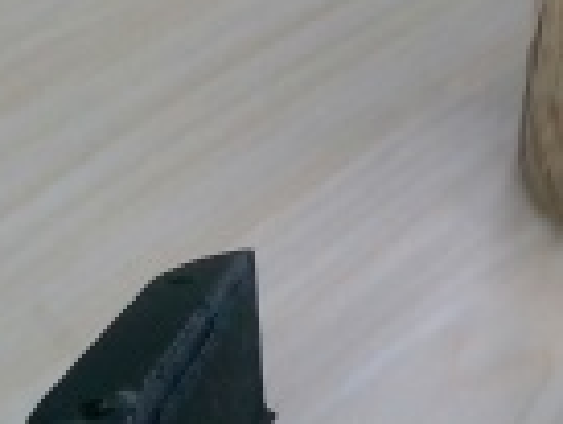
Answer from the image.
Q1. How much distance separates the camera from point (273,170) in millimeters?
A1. 256

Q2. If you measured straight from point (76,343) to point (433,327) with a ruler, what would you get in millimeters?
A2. 86

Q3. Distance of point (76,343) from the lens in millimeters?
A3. 227

